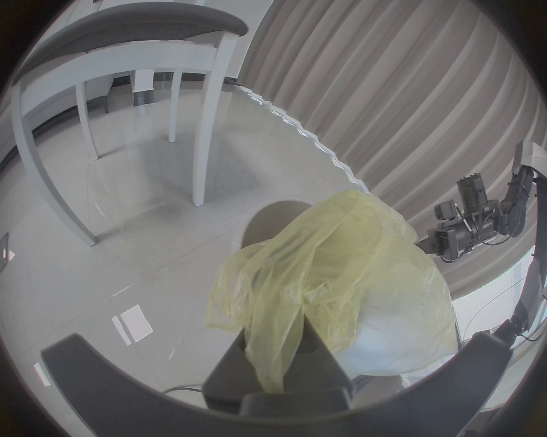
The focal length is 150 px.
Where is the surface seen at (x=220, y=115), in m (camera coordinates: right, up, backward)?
(-0.357, 0.696, -0.833)

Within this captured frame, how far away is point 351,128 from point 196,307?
1483mm

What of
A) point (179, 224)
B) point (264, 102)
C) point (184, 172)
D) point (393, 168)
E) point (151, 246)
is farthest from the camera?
point (264, 102)

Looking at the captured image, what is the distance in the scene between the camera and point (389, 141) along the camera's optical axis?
82.9 centimetres

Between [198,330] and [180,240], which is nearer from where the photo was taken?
[198,330]

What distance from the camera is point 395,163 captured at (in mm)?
871

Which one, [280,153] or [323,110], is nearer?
[280,153]

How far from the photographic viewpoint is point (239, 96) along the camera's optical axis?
125.1cm

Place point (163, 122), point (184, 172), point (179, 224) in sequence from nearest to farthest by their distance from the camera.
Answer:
point (179, 224) < point (184, 172) < point (163, 122)

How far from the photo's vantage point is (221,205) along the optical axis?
471mm

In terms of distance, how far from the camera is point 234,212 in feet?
1.571

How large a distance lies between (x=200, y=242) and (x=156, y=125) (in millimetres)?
677

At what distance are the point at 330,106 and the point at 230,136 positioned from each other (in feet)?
3.121

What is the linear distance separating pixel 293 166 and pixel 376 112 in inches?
32.90

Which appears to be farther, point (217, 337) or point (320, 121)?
point (320, 121)

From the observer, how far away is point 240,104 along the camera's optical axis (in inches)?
43.19

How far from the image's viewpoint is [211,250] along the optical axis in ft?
1.246

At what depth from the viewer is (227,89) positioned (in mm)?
1275

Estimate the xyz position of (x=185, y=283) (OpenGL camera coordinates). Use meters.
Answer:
(-0.212, -0.155, -0.306)

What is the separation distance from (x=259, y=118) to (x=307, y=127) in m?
0.467

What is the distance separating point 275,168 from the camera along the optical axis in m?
0.725

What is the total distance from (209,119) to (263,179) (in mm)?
403

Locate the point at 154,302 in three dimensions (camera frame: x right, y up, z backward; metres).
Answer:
(-0.268, -0.189, -0.249)
